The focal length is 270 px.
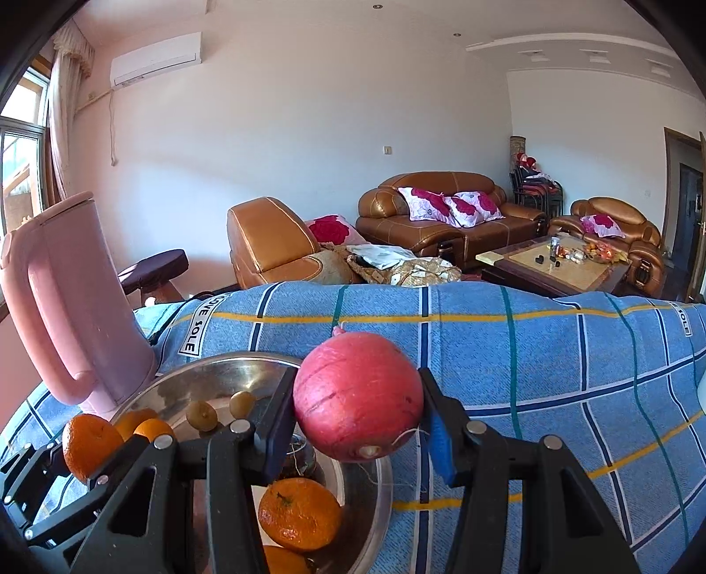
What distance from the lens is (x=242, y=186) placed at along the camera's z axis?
1.928 meters

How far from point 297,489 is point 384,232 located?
6.967 feet

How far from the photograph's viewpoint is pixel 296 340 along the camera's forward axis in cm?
23.6

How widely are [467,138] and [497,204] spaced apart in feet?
3.116

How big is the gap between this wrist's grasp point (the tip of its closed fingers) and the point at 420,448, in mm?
90

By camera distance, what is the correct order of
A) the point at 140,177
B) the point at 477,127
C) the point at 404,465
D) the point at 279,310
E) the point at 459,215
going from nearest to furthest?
the point at 404,465, the point at 279,310, the point at 140,177, the point at 459,215, the point at 477,127

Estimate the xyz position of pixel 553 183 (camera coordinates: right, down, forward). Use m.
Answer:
(2.701, -1.659, 2.714)

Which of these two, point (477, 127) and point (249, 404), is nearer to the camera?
point (249, 404)

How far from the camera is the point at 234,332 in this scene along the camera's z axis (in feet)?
0.816

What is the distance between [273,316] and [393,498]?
0.189 m

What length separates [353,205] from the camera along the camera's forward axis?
2.453m

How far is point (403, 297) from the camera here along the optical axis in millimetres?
240

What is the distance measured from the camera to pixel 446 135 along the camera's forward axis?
2.622m

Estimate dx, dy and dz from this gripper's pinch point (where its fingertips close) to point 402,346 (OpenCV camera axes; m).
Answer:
(0.037, -0.002, 0.091)

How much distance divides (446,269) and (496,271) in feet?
1.435

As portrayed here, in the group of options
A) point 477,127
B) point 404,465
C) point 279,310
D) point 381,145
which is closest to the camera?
point 404,465

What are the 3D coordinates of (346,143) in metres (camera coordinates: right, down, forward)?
(-0.089, -1.476, 2.187)

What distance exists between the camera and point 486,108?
2.745 metres

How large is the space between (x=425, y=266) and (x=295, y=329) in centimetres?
97.5

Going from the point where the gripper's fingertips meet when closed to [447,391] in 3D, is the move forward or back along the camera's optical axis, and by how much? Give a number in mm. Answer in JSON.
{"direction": "forward", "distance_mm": 73}

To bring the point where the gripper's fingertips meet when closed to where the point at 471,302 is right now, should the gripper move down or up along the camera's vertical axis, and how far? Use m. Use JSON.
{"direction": "up", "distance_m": 0.038}

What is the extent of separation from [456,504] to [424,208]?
2.222m

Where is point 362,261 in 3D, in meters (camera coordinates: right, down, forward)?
(0.028, -0.203, 1.279)

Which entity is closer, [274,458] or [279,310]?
[274,458]

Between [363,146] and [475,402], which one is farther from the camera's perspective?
[363,146]

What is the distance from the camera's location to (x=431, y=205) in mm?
2092

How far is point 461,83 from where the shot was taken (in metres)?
2.422
